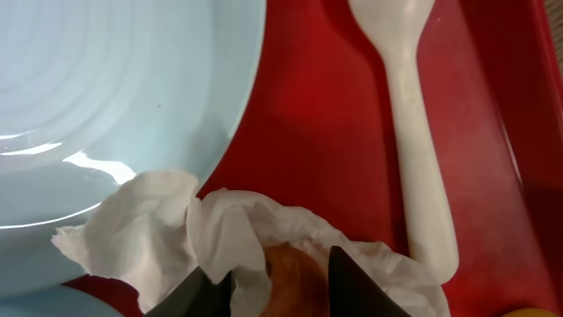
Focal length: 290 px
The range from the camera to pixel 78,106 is 0.097 m.
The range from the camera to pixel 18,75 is 0.092 m.
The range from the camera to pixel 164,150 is 0.103 m.
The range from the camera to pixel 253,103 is 0.106 m.
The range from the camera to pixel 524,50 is 0.105 m.
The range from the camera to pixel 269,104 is 0.107 m.
